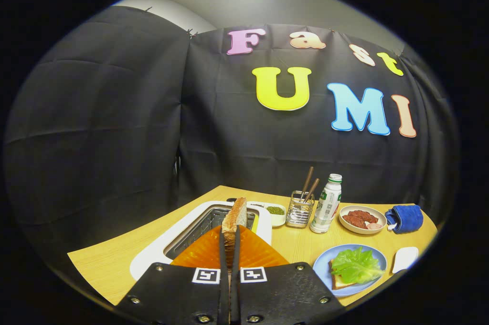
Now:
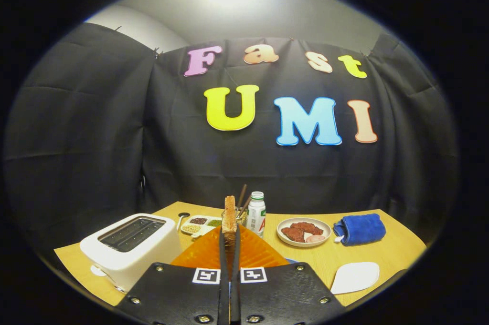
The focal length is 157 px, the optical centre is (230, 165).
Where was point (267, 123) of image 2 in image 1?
[320, 106]
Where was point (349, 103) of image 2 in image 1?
[393, 97]
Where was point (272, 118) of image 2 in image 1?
[326, 102]
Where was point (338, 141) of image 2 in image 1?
[387, 131]
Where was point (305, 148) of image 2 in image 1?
[358, 135]
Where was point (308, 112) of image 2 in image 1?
[360, 100]
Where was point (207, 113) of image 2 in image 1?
[257, 92]
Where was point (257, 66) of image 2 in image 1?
[305, 51]
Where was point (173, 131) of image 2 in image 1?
[218, 109]
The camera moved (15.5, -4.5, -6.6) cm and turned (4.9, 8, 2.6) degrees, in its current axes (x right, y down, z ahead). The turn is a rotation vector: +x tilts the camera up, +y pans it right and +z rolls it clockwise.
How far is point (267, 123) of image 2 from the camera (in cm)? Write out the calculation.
In image 1: (320, 106)
Lens distortion: too large to triangulate
Estimated depth: about 78.0 cm
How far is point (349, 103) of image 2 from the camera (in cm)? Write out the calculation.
In image 1: (393, 97)
Lens distortion: too large to triangulate
Estimated depth: about 63.0 cm
